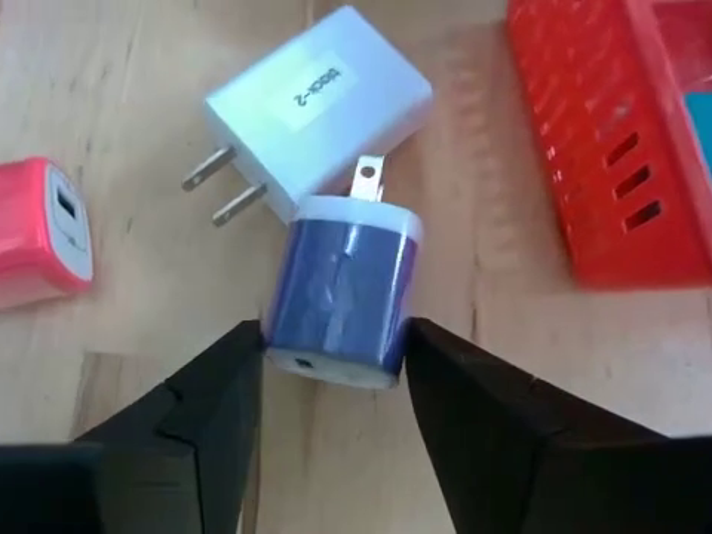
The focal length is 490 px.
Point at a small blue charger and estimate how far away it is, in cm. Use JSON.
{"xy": [334, 324], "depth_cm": 9.3}
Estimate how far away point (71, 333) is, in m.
0.125
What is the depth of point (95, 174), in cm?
13.6
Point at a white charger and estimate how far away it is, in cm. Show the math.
Location: (324, 106)
Opposite edges: (256, 62), (342, 187)
Span in pixels = √((342 − 256)² + (187 − 62)²) = 152 px
Real span ≈ 3.7 cm
Depth = focal length × real span ÷ span in pixels = 490 × 3.7 ÷ 152 = 11.9 cm
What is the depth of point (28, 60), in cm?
14.4
